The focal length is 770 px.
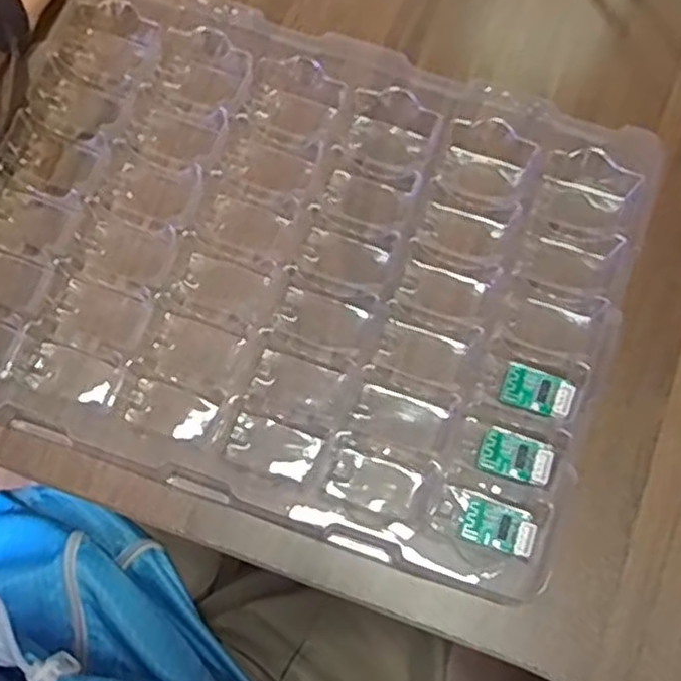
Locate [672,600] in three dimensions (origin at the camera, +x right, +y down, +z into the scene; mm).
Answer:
(133, 105, 308)

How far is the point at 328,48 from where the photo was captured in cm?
37.3

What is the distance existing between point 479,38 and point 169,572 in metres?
0.364

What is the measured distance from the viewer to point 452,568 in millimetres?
306

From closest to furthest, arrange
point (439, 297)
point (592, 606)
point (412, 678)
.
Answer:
1. point (592, 606)
2. point (439, 297)
3. point (412, 678)

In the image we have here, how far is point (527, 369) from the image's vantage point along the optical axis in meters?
0.330

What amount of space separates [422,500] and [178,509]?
0.100m

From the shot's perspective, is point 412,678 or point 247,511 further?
point 412,678

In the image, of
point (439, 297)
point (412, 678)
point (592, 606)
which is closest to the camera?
point (592, 606)

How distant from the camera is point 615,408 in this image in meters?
0.334

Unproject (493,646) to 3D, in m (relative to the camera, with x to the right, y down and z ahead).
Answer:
(0.061, 0.122, 0.300)

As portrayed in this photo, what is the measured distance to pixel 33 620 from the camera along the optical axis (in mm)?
400

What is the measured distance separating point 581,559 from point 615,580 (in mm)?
16

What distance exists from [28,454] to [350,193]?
0.181 metres

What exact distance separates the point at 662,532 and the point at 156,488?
0.209 m

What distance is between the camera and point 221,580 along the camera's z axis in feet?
1.871

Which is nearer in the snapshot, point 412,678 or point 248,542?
point 248,542

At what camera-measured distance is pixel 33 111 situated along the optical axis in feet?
1.163

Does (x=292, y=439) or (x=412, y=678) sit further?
(x=412, y=678)

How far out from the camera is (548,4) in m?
0.392

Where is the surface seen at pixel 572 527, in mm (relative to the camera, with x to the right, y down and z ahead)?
(95, 77, 316)

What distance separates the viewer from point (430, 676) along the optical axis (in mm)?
523
